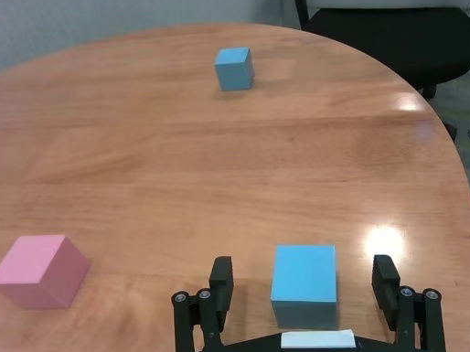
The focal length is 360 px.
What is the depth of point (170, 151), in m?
0.30
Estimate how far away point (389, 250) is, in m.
0.20
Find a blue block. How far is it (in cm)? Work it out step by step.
Pixel: (234, 68)
Endpoints: (232, 47), (236, 89)
Apparent span = √((236 - 232)² + (89 - 47)²) = 42 px
Real span ≈ 4.1 cm
Distance from the camera = focal length · real span / apparent span = 360 · 4.1 / 42 = 35.1 cm
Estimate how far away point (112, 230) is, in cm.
24.0
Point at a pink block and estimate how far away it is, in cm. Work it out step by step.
Pixel: (41, 272)
Endpoints: (19, 305), (67, 238)
Apparent span = √((67 - 19)² + (305 - 238)²) = 82 px
Real span ≈ 4.4 cm
Distance from the camera = focal length · real span / apparent span = 360 · 4.4 / 82 = 19.3 cm
